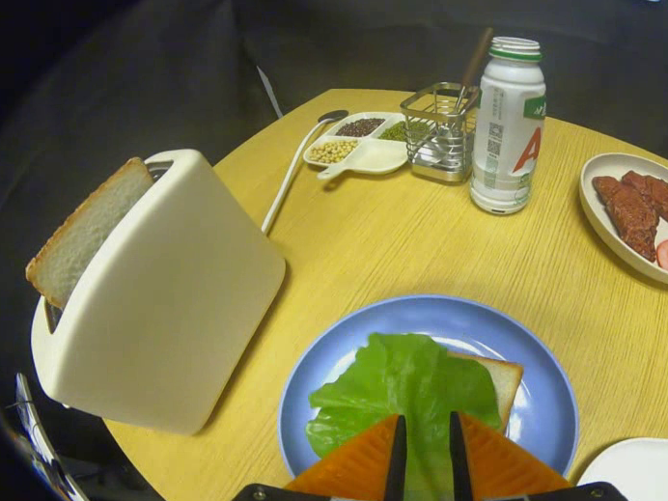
<question>What distance is the smooth plastic bottle at x=508, y=127 from the camera at, in centimetres? A rough figure will do.</question>
<answer>20</answer>
<question>Distance from camera to the table at x=398, y=243 minus distance to the blue plate at x=542, y=407: what is it, in centimetres? A rough figure will do.</question>
<answer>15</answer>
<question>The spot at x=443, y=322 nearer to the lens than the spot at x=382, y=449?</question>
<answer>Nope.</answer>
<question>Please tell me whether the toaster at x=175, y=292 or the spot at x=259, y=340 is farther from the camera.</question>
<answer>spot at x=259, y=340</answer>
<question>The spot at x=205, y=406 further away than the spot at x=433, y=182?</question>
<answer>Nope.</answer>
